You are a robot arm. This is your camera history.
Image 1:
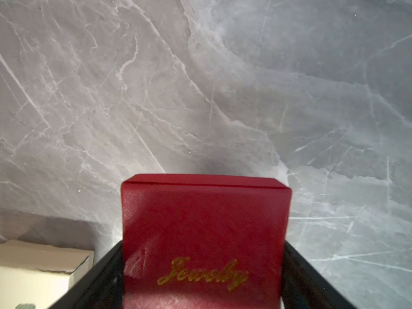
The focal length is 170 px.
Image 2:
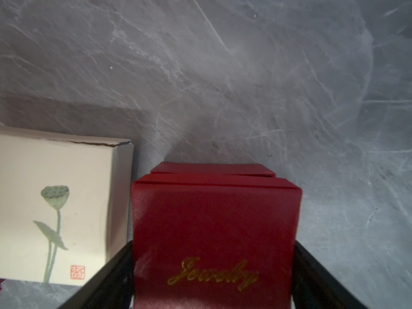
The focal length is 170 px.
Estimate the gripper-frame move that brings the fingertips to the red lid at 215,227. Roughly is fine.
Estimate: 0.00 m to the right, 0.02 m up and 0.00 m back.

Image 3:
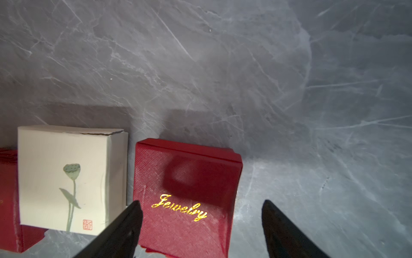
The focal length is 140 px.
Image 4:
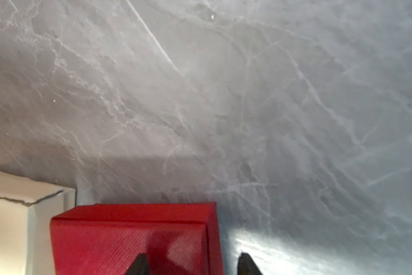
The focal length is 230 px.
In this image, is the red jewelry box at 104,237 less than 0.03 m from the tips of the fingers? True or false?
false

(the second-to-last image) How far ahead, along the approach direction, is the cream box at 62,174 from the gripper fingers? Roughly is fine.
0.03 m.

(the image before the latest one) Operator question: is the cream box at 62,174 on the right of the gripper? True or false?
false

